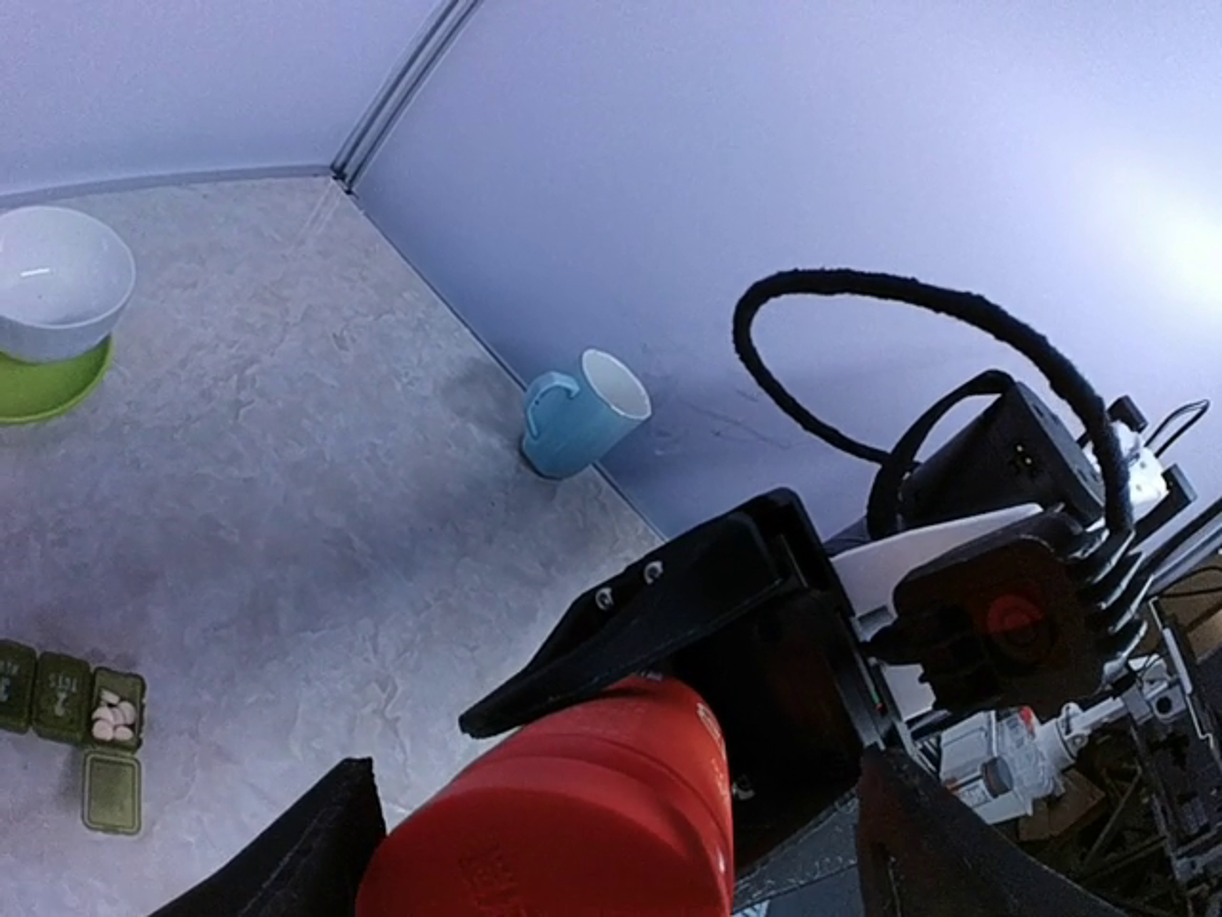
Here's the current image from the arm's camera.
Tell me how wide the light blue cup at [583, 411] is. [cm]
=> Maybe 12.4cm.
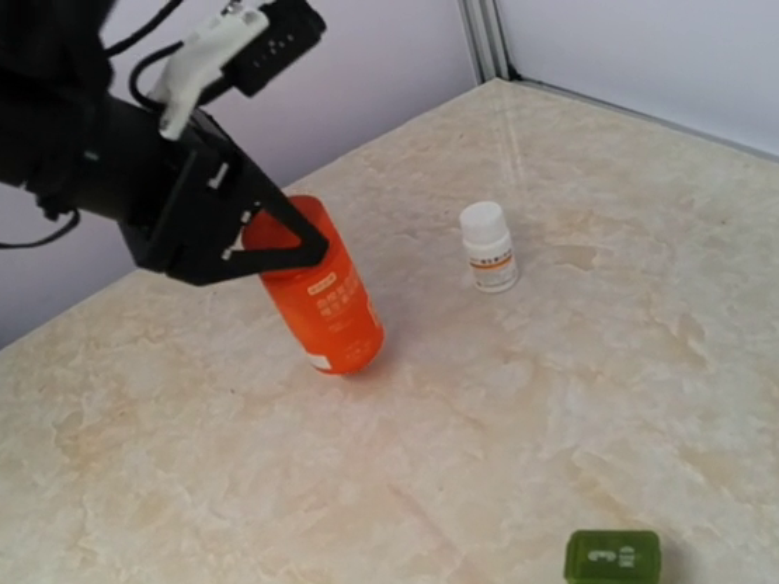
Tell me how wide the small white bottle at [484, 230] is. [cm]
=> Maybe 3.1cm.
